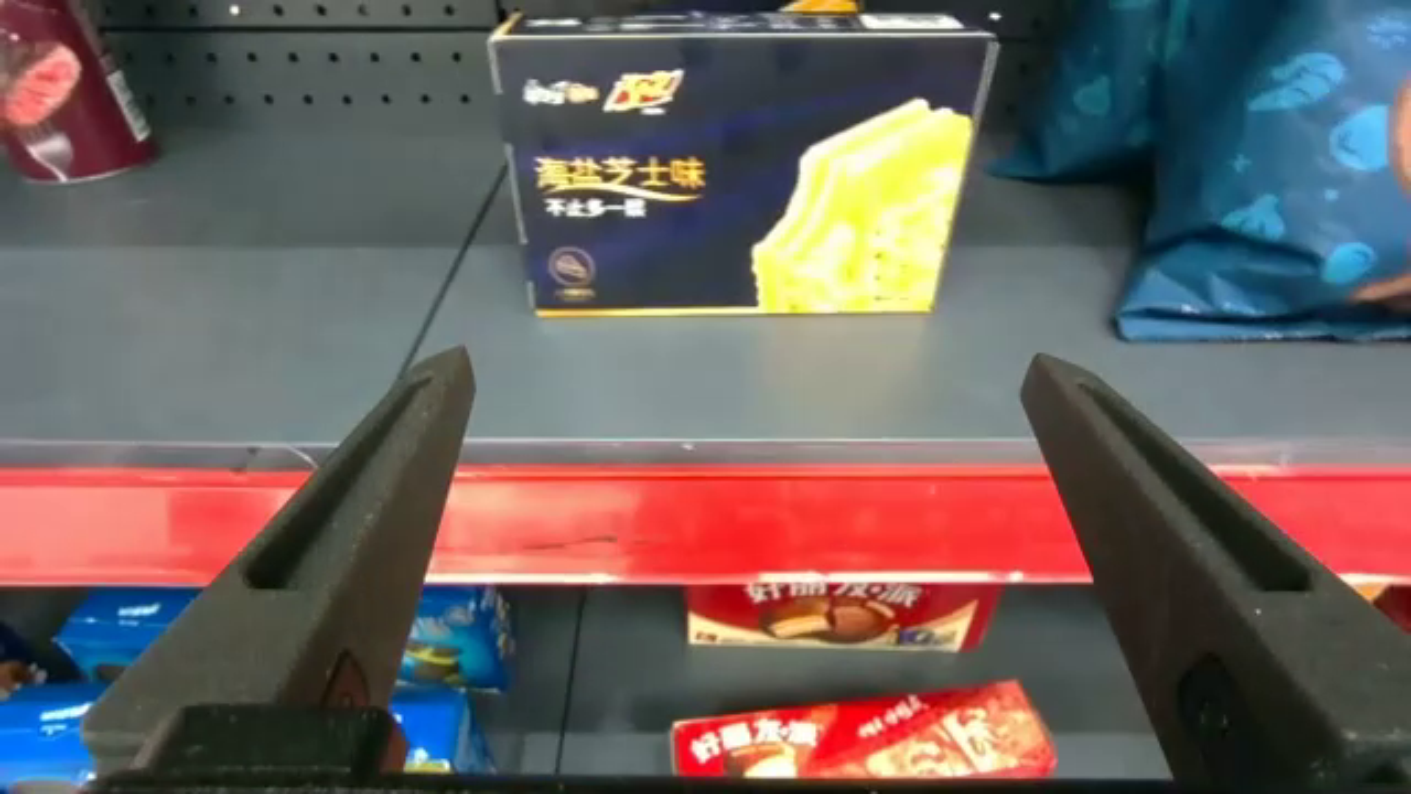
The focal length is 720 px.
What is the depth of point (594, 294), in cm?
27.8
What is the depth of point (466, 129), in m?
0.43
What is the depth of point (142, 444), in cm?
23.6
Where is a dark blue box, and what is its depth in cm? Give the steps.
Location: (739, 164)
Edges: (509, 162), (967, 158)
Apparent size = sqrt((967 - 509)^2 + (162 - 158)^2) = 458 px
Actual size: about 15.7 cm
Depth = focal length * actual size / apparent size = 720 * 15.7 / 458 = 24.7 cm
